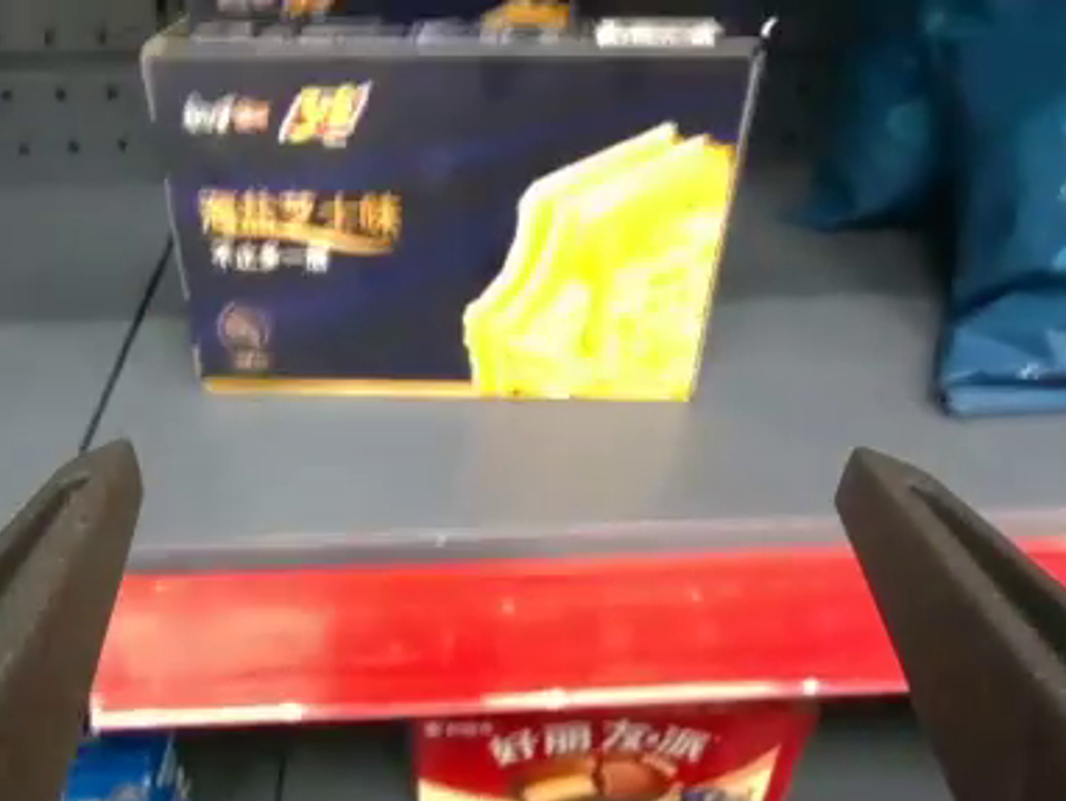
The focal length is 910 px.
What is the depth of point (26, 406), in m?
0.310
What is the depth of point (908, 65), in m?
0.402
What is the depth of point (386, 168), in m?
0.267
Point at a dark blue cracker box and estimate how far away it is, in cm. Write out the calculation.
Position in the image: (456, 180)
Endpoints: (170, 218), (731, 200)
Size in the image = √((731 − 170)² + (218 − 200)²) = 561 px
Physical size ≈ 17.1 cm
Depth = focal length × physical size ÷ size in the image = 910 × 17.1 ÷ 561 = 27.7 cm
